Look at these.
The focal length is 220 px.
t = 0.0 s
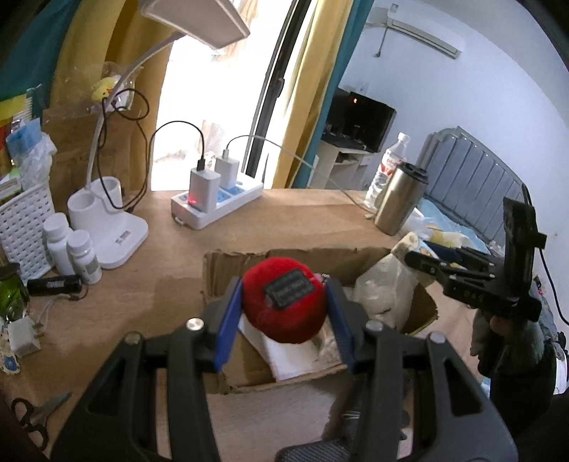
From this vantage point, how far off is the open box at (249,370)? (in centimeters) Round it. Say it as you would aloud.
eighteen centimetres
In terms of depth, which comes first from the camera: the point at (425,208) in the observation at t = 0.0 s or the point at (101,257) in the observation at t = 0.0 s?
the point at (101,257) in the observation at t = 0.0 s
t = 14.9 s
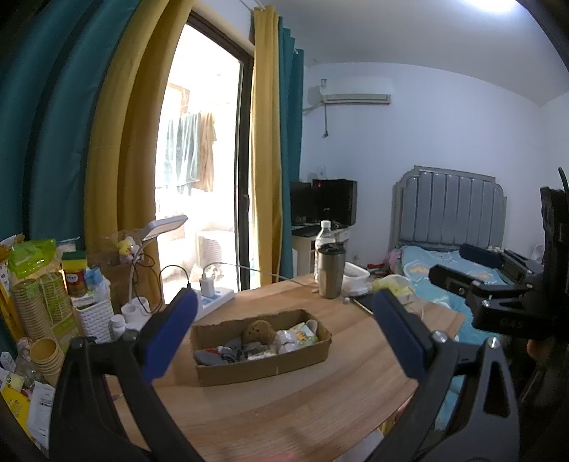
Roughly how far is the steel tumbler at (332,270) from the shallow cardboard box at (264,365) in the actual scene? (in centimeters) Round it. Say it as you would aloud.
thirty-eight centimetres
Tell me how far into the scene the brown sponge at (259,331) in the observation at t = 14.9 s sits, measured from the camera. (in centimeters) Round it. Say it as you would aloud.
forty-one centimetres
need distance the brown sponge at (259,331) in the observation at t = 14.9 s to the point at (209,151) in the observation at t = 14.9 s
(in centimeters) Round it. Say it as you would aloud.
one hundred sixty-nine centimetres
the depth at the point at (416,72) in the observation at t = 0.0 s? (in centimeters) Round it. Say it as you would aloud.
one hundred forty-one centimetres
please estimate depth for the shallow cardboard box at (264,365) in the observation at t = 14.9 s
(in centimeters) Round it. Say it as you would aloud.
thirty-three centimetres
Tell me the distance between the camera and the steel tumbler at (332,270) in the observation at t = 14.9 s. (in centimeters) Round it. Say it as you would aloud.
sixty-four centimetres
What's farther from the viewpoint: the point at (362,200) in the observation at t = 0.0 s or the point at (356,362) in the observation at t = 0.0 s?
the point at (362,200) in the observation at t = 0.0 s
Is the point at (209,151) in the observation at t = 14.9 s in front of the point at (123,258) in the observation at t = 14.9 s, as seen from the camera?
no
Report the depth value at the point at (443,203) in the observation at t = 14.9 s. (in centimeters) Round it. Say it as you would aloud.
one hundred eighty-eight centimetres
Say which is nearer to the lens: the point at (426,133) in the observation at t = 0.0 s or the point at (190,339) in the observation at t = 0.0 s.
the point at (190,339) in the observation at t = 0.0 s
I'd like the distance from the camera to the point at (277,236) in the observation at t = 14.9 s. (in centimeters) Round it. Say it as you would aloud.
one hundred thirty-eight centimetres
